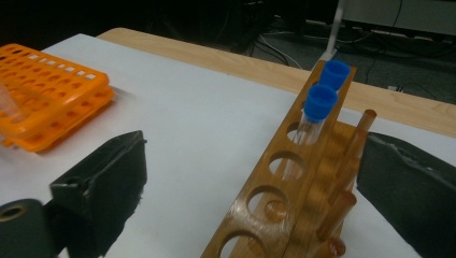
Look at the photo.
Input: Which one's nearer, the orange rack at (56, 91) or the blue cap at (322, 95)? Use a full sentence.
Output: Between the blue cap at (322, 95) and the orange rack at (56, 91), the nearer to the camera turns out to be the blue cap.
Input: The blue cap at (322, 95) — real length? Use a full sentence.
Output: Tip to tip, the blue cap at (322, 95) measures about 2.2 cm.
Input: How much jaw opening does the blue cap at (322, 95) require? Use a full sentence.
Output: The real-world width of the blue cap at (322, 95) is close to 1.4 cm.
